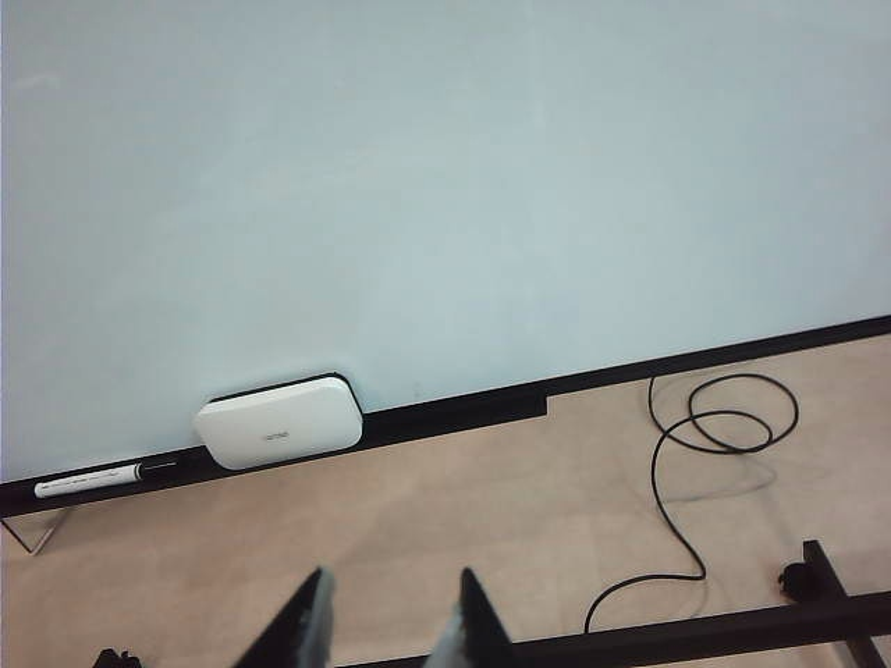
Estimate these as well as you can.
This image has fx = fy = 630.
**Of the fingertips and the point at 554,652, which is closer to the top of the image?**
the fingertips

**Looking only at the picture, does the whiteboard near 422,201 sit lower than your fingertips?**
no

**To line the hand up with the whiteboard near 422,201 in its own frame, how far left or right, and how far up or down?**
left by 1.9 cm, down by 6.5 cm

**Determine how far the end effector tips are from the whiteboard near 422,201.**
35.2 cm

